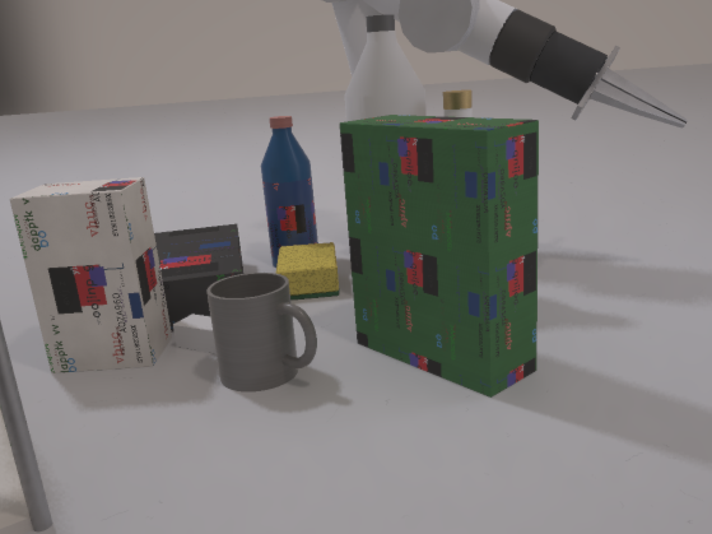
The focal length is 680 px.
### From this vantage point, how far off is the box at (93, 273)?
63.6 centimeters

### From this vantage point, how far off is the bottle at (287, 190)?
89.7 centimeters

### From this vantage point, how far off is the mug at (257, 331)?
58.2 centimeters

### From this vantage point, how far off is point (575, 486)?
43.7 centimeters

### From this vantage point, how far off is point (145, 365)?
66.4 centimeters

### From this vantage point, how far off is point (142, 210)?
66.5 centimeters

